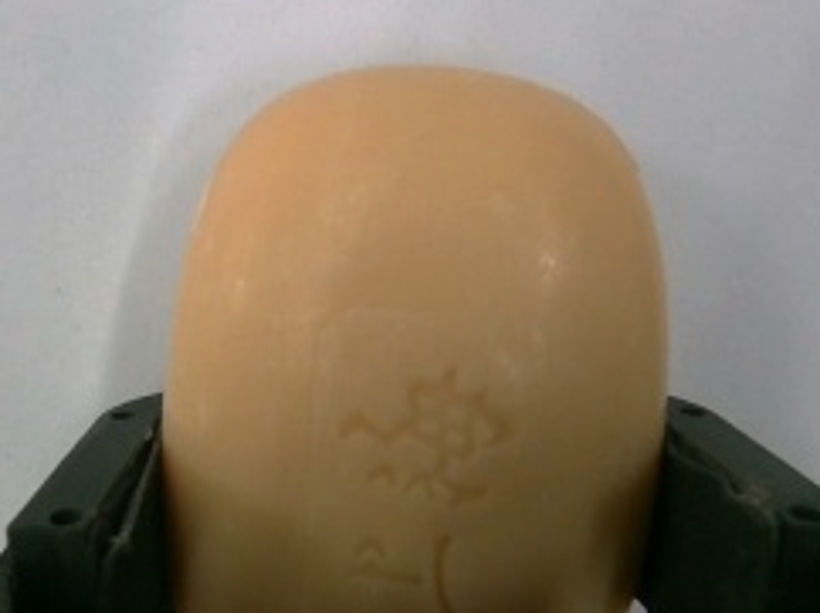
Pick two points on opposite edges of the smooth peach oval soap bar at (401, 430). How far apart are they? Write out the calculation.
Actual span ~ 5.6 cm
Opposite edges: (164, 430), (659, 430)
Apparent span = 659 - 164 = 495 px
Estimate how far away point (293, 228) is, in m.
0.075
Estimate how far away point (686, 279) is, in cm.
11.0
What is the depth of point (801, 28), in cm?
10.3
